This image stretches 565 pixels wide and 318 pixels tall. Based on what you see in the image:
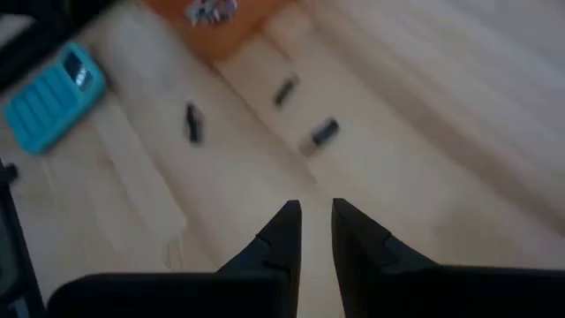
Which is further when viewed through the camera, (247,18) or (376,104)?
(247,18)

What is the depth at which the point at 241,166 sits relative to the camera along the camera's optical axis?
0.33 meters

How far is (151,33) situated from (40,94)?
184mm

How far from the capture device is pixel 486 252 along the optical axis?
243 mm

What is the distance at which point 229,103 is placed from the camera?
359 millimetres

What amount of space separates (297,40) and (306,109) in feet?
0.33

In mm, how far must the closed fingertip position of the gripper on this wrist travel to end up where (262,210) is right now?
201

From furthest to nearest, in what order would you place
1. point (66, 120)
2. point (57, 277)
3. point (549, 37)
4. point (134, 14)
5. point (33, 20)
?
point (33, 20), point (134, 14), point (66, 120), point (57, 277), point (549, 37)

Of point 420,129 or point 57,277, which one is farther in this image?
point 57,277

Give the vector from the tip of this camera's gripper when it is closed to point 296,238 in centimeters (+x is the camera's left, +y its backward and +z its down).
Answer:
(0.8, 3.4, 0.2)

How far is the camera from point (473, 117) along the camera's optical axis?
11.08 inches

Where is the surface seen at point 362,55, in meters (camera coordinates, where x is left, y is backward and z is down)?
(-0.091, -0.335, -0.124)

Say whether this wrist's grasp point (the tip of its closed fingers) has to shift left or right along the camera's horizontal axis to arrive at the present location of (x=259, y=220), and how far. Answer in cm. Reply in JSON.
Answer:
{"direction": "left", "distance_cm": 3.7}

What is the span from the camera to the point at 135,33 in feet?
1.47

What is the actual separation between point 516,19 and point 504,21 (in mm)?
11

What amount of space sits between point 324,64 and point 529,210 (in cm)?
24.7

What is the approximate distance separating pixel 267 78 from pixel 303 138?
3.80 inches

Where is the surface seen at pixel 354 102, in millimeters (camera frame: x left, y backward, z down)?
(-77, -318, -64)

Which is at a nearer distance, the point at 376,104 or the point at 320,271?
the point at 320,271

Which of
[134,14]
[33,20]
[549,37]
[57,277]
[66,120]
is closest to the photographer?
[549,37]

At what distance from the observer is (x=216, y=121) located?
0.36m

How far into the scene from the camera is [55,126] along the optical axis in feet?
1.30

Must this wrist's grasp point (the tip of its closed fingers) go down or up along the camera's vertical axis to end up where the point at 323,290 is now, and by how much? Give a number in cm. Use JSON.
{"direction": "down", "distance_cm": 10.1}

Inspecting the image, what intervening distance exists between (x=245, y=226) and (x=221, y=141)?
107 millimetres

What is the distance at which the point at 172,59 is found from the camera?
1.344 feet

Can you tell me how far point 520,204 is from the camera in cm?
24.8

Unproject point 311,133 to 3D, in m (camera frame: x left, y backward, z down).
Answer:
(-0.029, -0.319, -0.030)
